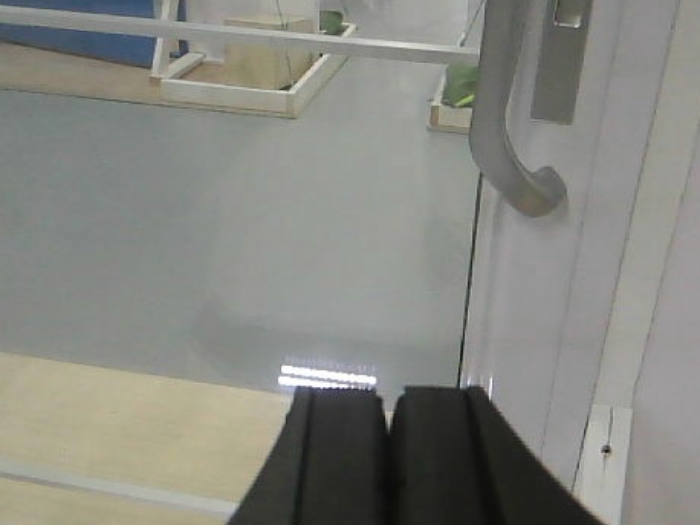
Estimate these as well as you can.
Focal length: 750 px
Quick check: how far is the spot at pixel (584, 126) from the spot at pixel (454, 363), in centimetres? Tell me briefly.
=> distance from the spot at pixel (584, 126) to the spot at pixel (454, 363) is roughly 23.3 cm
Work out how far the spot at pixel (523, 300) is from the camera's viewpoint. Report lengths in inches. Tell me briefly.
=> Seen from the camera, the spot at pixel (523, 300) lies at a depth of 21.8 in.
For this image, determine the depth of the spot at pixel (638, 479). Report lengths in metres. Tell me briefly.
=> From where the picture was taken, the spot at pixel (638, 479) is about 0.630 m away.
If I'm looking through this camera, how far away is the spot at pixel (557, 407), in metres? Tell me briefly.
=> The distance between the lens and the spot at pixel (557, 407) is 0.598 m.
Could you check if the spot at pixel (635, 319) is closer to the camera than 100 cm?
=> yes
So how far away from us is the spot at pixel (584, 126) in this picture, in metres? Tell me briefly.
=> The distance between the lens and the spot at pixel (584, 126) is 0.478 m.
